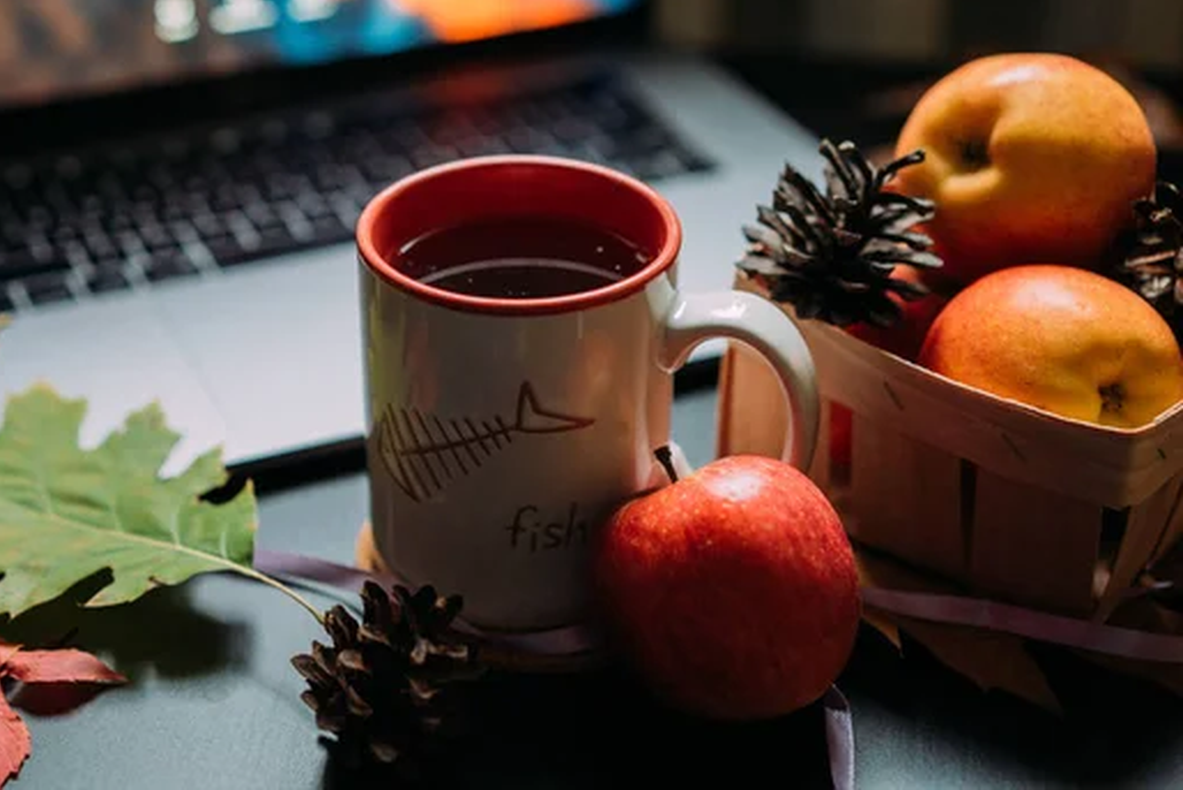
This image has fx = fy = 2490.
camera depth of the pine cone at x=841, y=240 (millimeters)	654
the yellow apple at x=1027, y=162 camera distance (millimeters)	654
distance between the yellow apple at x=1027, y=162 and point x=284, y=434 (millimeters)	228
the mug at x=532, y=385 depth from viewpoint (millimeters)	615
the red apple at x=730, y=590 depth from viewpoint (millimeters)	603
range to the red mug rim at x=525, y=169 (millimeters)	665
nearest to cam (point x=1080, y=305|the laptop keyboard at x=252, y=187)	point x=1080, y=305
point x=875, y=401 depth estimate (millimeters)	649
